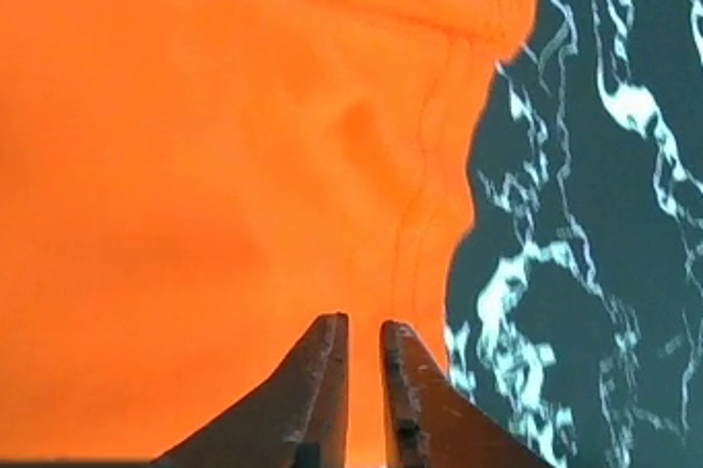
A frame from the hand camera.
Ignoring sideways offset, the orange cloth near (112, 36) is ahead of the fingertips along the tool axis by 0.047 m.
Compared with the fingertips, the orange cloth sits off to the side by 0.049 m to the left.
